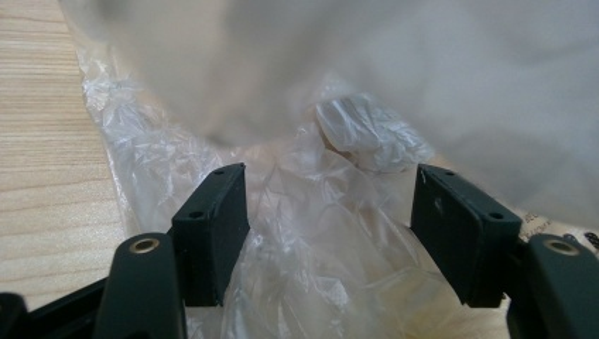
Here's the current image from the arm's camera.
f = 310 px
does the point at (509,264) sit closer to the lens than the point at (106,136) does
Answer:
yep
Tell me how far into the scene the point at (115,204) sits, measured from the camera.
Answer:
103 mm
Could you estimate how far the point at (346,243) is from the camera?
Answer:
92 mm
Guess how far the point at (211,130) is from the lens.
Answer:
116 mm
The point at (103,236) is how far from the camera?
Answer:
100 mm
